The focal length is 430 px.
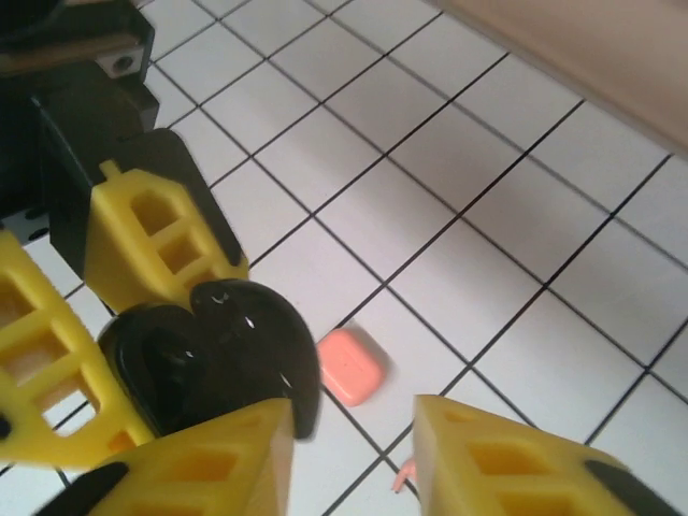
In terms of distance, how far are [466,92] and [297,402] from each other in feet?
1.46

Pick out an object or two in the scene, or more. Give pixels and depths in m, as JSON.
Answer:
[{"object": "case", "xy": [216, 356], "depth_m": 0.102}]

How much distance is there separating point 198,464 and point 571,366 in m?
0.35

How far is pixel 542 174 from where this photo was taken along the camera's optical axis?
1.366ft

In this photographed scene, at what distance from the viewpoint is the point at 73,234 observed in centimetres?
11.4

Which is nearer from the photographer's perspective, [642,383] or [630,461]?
[630,461]

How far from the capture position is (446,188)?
0.42 metres

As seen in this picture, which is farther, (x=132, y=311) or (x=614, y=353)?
(x=614, y=353)

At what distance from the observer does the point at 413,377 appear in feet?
1.15

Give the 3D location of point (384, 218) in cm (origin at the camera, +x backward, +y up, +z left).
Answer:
(-40.9, 4.2, -3.9)

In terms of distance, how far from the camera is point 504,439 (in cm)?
7.0

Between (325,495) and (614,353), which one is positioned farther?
(614,353)

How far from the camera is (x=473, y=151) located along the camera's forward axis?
43.3 centimetres

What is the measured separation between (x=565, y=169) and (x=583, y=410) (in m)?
0.23

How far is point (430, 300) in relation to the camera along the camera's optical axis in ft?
1.23

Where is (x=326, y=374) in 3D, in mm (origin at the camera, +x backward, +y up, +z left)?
(-339, -89, 14)

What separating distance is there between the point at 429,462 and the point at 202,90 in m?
0.51

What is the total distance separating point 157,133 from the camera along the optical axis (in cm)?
10.3
